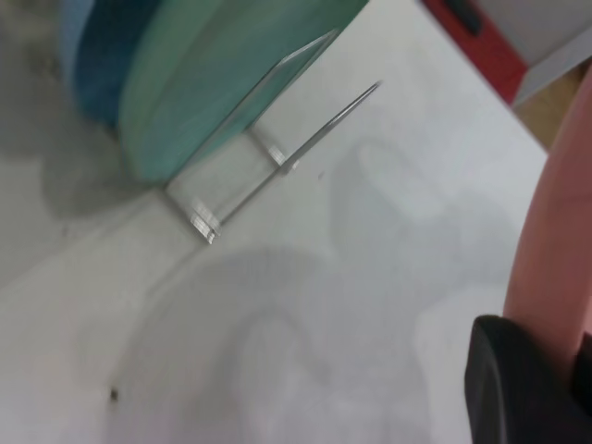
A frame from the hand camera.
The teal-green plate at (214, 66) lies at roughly 21.9 centimeters from the camera.
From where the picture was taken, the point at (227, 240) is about 33.2 centimeters away.
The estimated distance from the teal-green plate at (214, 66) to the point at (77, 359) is 14.3 centimeters.
